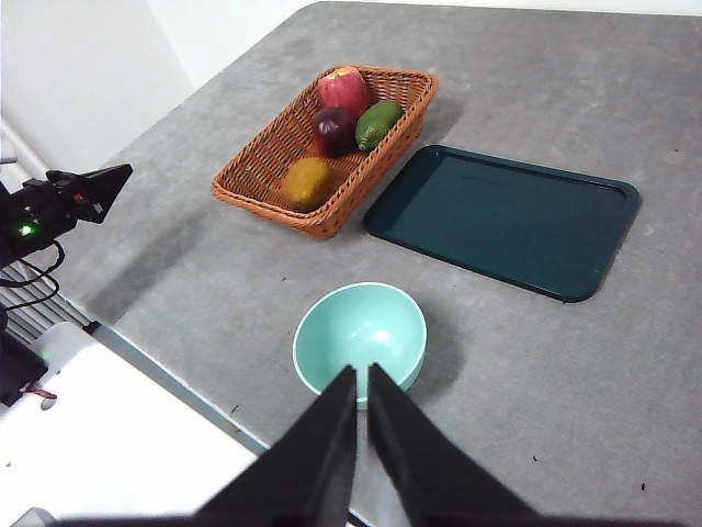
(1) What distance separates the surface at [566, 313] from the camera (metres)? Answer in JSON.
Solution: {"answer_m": 0.453}
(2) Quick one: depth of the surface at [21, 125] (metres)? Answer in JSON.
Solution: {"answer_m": 1.327}
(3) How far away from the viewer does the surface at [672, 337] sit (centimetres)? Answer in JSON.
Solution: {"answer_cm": 41.5}
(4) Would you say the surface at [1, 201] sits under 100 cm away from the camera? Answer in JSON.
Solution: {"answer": true}
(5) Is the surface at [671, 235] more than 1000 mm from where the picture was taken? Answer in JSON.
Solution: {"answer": false}
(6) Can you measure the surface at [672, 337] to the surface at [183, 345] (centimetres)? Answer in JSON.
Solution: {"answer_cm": 47.4}
